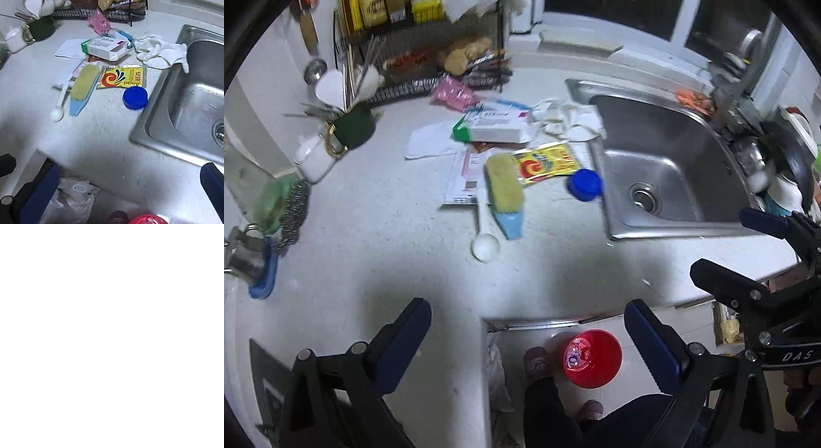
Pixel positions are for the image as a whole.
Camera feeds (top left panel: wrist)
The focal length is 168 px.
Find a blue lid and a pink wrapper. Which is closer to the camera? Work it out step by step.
Blue lid: at (135, 98), depth ~ 28.1 cm
Pink wrapper: at (98, 22), depth ~ 41.6 cm
Compare the depths: 28.1 < 41.6
Answer: blue lid
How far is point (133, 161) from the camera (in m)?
0.239
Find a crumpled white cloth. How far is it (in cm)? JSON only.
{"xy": [160, 53], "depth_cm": 32.3}
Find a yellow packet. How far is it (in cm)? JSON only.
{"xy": [124, 77], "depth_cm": 32.2}
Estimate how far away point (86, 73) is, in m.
0.312
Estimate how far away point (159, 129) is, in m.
0.263
